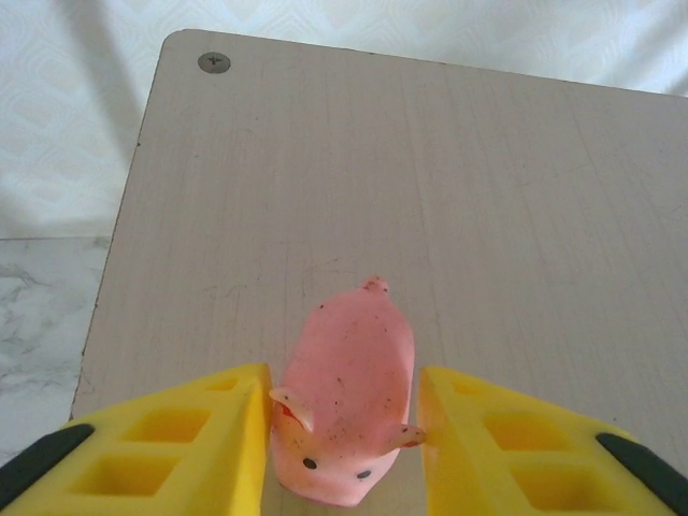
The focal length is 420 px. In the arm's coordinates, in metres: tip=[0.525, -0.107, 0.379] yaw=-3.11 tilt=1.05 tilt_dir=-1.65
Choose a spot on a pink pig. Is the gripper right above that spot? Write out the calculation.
Pink pig: pixel (342, 397)
Going straight down, the gripper lands at: (346, 387)
Gap right in the picture: about -0.003 m
Gap up in the picture: about -0.005 m
Picture right, in the arm's axes = (cos(yaw), sin(yaw)) = (cos(-3.11), sin(-3.11)) = (-1.000, -0.032)
Picture up, in the arm's axes = (-sin(yaw), cos(yaw)) = (0.032, -1.000)
Move = gap right * picture right + gap up * picture up = -0.003 * (-1.000, -0.032) + (-0.005) * (0.032, -1.000) = (0.003, 0.005) m
Target = tip + move = (0.525, -0.107) + (0.003, 0.005) = (0.528, -0.102) m
Length of the move = sqrt(0.003^2 + 0.005^2) = 0.006 m
Lined up (within 0.02 m)? 0.006 < 0.02, so yes
